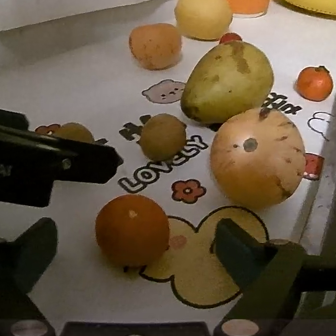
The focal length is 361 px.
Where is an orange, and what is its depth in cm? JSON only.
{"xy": [133, 235], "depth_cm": 13.9}
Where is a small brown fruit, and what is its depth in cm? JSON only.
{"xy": [162, 137], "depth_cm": 20.8}
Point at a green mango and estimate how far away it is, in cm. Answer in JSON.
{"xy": [227, 82], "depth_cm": 21.6}
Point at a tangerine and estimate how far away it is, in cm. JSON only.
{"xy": [315, 82], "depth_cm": 25.6}
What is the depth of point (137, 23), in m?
0.41
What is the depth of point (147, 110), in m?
0.27
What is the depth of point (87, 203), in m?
0.19
